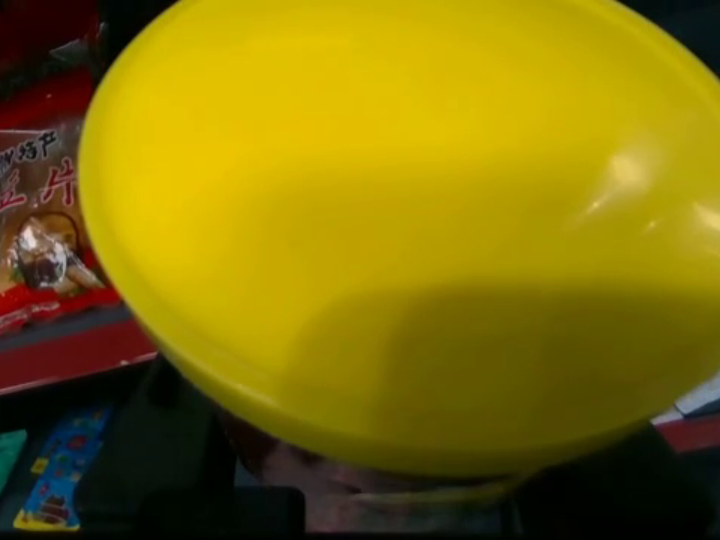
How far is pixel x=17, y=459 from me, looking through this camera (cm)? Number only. 81.4
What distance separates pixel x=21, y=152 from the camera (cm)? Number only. 46.5
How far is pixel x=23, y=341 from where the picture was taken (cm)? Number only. 42.3
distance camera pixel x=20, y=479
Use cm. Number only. 79.0
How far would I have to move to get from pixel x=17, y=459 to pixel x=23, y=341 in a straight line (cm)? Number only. 56.3
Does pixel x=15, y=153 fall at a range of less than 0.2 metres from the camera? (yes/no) no
